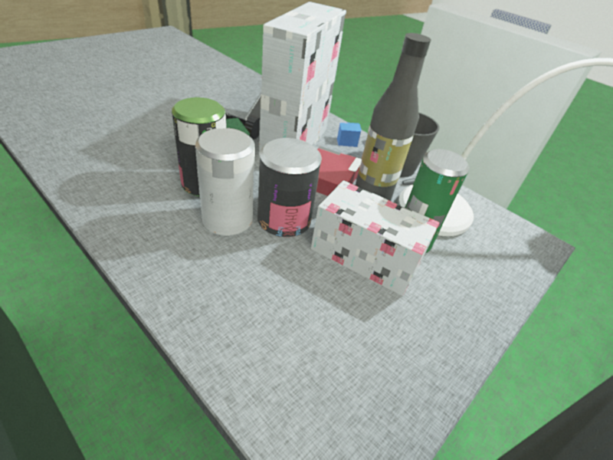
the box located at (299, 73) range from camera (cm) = 51.8
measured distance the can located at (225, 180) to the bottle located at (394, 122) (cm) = 22.2
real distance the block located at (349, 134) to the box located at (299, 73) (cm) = 19.1
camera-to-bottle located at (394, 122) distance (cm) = 48.3
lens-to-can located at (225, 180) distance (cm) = 43.4
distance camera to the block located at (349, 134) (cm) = 68.3
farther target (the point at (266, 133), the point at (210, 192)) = point at (266, 133)
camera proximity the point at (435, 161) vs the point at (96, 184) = point at (435, 161)
